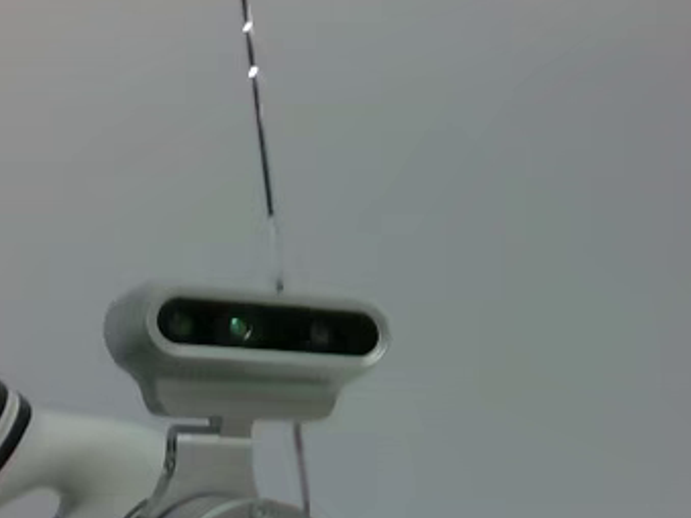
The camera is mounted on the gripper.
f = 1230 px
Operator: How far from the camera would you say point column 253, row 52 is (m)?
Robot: 0.879
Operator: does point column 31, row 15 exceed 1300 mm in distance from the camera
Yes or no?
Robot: No
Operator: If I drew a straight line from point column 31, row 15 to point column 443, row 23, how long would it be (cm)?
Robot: 28.4
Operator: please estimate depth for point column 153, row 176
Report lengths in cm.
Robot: 86.4
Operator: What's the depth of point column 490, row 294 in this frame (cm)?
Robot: 87.7
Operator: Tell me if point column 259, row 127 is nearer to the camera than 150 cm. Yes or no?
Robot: Yes
